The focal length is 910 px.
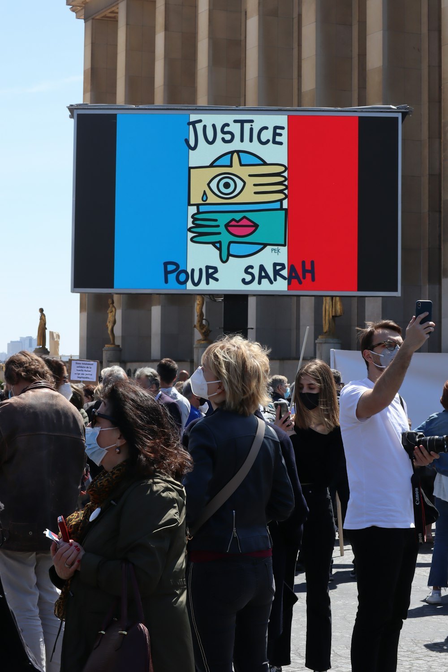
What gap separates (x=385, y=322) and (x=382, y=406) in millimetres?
560

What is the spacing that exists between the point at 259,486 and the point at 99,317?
1436 inches

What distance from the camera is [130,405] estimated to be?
350 centimetres

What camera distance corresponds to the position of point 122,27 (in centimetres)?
3831

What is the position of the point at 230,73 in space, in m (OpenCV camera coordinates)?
(0.25, -9.38, 32.50)

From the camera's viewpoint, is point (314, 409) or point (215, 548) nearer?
point (215, 548)

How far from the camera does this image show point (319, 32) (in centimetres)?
2742

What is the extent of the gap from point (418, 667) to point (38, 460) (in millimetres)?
2849

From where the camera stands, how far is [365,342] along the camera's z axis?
16.0ft

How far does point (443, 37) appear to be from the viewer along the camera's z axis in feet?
74.2

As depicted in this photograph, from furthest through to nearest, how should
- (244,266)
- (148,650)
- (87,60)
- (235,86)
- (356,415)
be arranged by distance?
(87,60)
(235,86)
(244,266)
(356,415)
(148,650)

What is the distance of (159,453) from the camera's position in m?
3.47

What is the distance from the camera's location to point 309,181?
955 cm

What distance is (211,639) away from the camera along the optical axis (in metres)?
3.93

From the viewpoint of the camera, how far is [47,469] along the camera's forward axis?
17.7 ft

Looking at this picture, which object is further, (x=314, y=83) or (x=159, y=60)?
(x=159, y=60)

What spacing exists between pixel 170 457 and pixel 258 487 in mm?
766

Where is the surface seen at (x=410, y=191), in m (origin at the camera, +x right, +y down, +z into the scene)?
(5.27, -4.07, 25.70)

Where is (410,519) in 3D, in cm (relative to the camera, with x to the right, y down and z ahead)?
(97, 95, 473)

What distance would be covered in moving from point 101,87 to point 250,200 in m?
34.0

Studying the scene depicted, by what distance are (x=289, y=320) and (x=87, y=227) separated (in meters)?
20.6

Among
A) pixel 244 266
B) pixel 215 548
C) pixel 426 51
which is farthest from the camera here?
pixel 426 51

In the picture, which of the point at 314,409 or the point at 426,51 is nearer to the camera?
the point at 314,409
